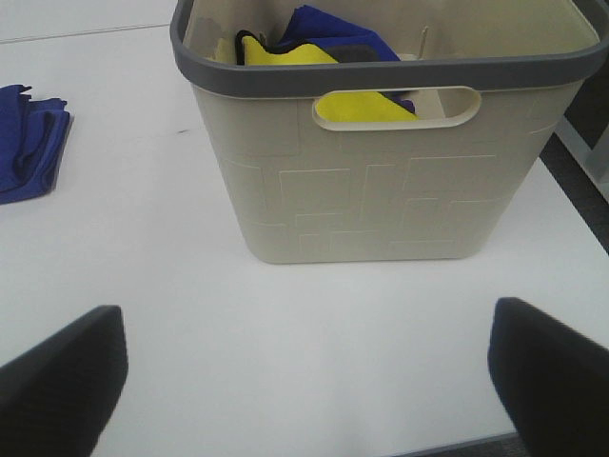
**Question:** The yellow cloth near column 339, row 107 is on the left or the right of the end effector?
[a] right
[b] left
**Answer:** a

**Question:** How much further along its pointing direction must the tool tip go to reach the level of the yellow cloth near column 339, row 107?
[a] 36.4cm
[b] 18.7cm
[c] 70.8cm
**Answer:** a

